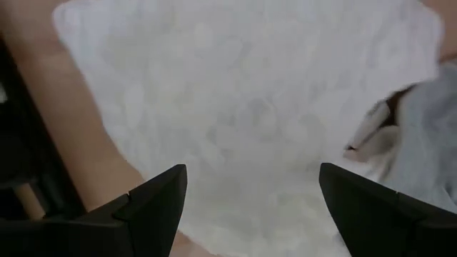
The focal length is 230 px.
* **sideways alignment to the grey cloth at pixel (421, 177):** 19 cm right
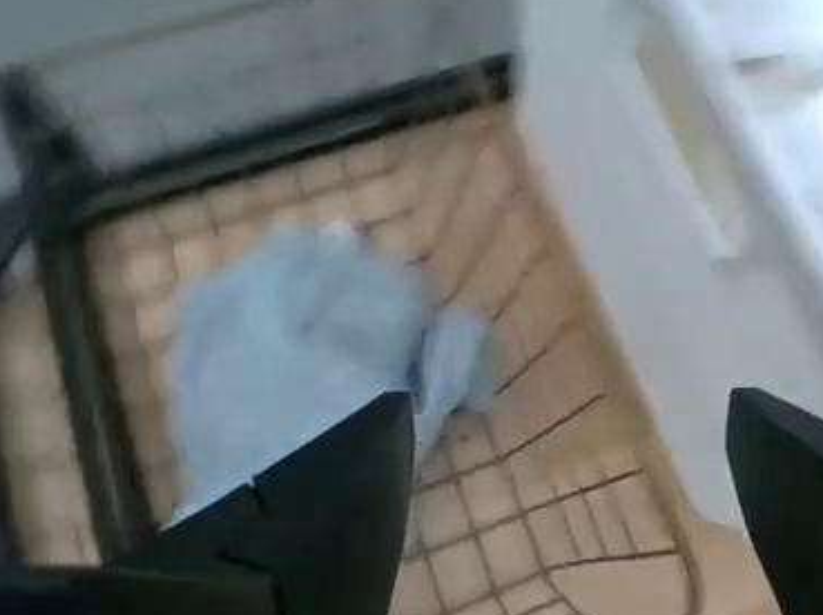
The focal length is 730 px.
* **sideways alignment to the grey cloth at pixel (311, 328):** 10 cm left
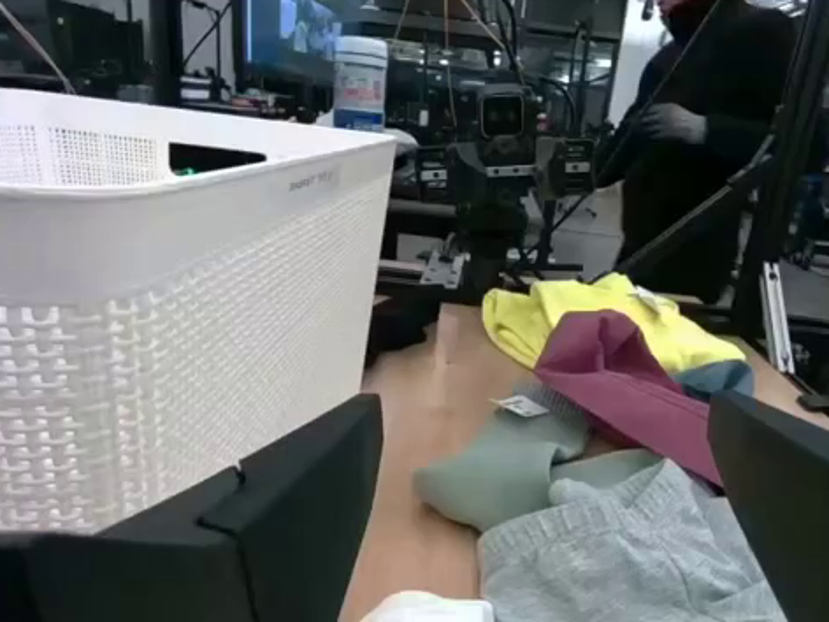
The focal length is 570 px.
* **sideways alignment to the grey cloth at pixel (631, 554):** 6 cm right
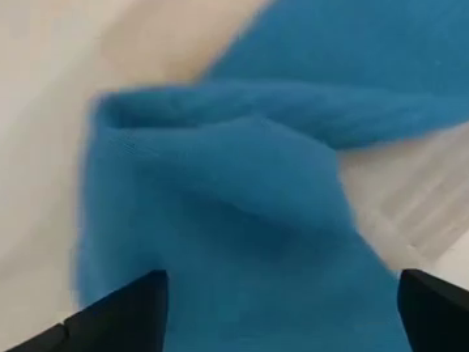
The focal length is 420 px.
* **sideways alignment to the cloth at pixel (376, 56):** 4 cm right
